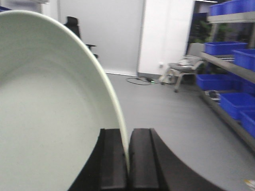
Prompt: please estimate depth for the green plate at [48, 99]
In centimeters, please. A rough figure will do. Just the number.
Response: 16

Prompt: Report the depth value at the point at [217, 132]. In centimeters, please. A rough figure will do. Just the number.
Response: 216

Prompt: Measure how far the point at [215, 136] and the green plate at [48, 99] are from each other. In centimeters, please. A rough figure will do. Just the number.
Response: 220

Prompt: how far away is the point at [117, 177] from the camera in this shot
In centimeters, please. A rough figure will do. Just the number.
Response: 8

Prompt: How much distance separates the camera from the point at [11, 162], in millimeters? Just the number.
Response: 173

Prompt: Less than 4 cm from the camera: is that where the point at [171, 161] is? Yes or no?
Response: No.

